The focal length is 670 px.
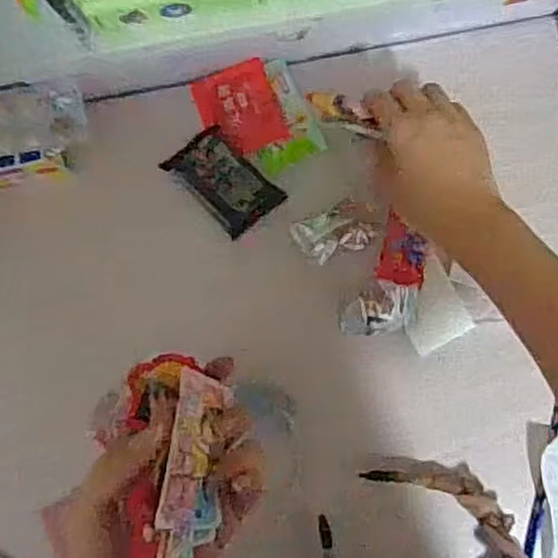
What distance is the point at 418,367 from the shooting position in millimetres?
538

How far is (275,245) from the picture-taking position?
54.2 cm

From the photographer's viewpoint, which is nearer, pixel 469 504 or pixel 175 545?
pixel 175 545

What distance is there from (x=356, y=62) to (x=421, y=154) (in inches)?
6.49

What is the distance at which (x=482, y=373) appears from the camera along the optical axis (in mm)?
537

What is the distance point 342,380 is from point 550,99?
296mm

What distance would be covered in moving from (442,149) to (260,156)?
0.16 metres

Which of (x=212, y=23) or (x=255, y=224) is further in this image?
(x=255, y=224)

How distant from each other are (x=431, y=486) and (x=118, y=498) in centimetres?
24.8

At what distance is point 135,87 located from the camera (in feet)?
1.71

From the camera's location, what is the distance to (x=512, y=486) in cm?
53.5

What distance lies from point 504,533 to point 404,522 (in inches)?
3.02

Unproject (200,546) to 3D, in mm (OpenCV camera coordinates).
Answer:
(-42, 154, 424)

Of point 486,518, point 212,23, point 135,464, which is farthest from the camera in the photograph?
point 486,518

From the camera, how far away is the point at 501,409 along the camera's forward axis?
537 mm

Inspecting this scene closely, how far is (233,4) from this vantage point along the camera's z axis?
41.7 cm

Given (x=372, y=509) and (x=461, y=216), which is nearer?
(x=461, y=216)

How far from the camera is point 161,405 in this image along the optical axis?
405 millimetres

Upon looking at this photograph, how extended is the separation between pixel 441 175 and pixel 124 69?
24.4 cm

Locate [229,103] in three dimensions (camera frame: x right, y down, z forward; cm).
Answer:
(-3.7, -14.0, 53.4)

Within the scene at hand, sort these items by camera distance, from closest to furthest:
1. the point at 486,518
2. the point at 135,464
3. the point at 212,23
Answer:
the point at 135,464 → the point at 212,23 → the point at 486,518

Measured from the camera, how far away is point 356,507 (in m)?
0.54

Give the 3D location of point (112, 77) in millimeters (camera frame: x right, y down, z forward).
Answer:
(-120, -149, 507)
